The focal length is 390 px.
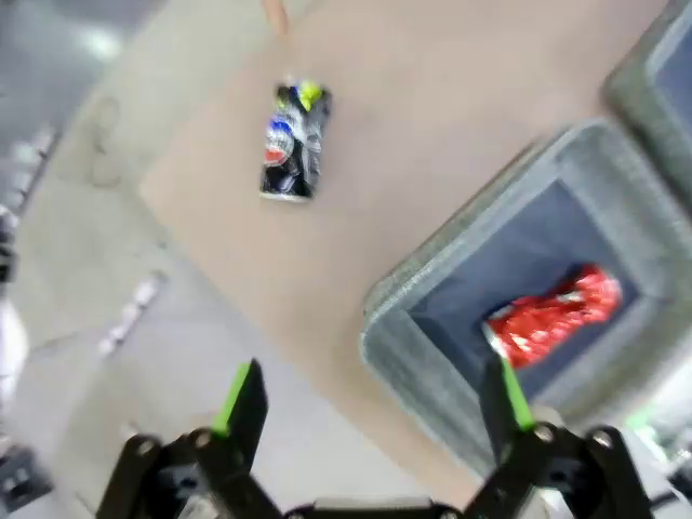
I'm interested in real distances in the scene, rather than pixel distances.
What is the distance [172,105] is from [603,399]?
1541mm

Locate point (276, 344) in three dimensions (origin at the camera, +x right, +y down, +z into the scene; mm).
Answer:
(-77, 83, 399)

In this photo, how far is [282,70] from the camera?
0.372 m

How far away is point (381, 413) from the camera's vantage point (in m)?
0.392

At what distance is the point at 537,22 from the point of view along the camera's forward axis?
0.331m

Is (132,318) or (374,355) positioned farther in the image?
(132,318)

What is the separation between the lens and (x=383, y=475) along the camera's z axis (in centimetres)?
129.2

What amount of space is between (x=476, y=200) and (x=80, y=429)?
212.9 centimetres

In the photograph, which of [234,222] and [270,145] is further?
[234,222]

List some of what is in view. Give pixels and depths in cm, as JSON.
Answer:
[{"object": "dark can", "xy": [295, 141], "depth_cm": 33.7}, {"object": "red can", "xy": [554, 317], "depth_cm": 31.6}]

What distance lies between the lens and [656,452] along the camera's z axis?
1.376ft

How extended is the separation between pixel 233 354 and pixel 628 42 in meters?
1.409

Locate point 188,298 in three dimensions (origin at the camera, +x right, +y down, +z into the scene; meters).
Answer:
(-0.599, 0.126, 1.367)

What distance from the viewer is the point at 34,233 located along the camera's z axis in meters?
1.468

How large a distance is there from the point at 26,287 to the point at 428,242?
6.839 feet

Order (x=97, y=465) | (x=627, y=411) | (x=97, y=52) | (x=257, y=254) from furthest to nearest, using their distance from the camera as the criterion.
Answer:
(x=97, y=465) → (x=97, y=52) → (x=257, y=254) → (x=627, y=411)

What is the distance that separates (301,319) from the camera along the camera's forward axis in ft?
1.288

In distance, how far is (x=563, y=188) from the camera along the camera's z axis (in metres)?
0.338
